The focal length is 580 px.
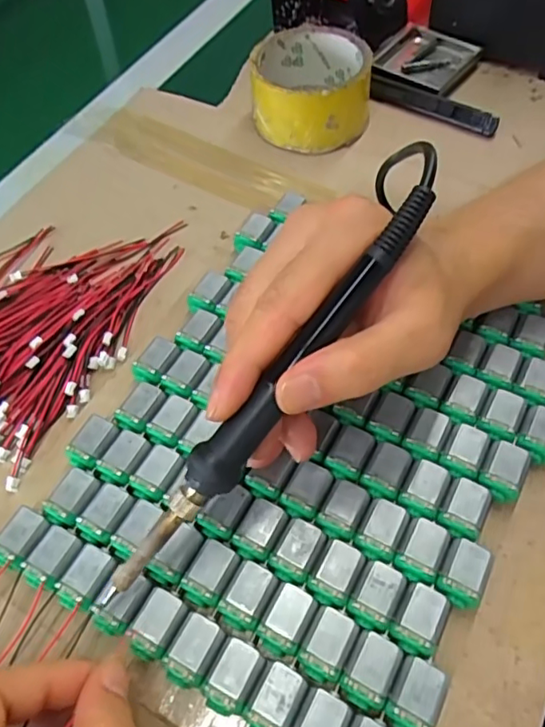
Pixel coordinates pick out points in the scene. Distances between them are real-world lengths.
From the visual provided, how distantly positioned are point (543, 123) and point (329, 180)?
16.8 cm

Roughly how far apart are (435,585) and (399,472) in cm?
5.2

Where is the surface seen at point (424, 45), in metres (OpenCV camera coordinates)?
(0.127, -0.265, 0.481)

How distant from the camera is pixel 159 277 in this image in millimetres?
364

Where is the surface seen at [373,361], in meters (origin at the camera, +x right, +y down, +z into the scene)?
(0.037, -0.001, 0.213)

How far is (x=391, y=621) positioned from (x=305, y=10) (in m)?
0.498

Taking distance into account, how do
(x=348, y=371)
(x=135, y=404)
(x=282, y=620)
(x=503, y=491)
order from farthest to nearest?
(x=135, y=404), (x=503, y=491), (x=282, y=620), (x=348, y=371)

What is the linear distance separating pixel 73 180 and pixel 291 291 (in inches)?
10.56

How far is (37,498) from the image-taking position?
0.289 metres

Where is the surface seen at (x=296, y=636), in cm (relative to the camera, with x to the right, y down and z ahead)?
(1.0, 11.3, 23.8)

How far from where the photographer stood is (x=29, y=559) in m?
0.260

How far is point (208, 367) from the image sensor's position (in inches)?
12.36

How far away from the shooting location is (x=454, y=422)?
28.8 centimetres

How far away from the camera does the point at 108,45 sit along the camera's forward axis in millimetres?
1012

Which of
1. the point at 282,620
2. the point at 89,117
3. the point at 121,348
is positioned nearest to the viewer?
the point at 282,620

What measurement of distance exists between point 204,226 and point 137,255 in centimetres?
4.9

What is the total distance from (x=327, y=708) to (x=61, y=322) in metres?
0.243

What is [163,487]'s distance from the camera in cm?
27.6

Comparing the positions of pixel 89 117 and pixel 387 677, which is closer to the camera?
pixel 387 677

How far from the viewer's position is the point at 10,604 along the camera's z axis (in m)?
0.265

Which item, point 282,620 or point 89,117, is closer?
point 282,620

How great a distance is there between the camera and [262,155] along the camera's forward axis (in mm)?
426

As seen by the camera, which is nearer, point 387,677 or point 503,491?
point 387,677
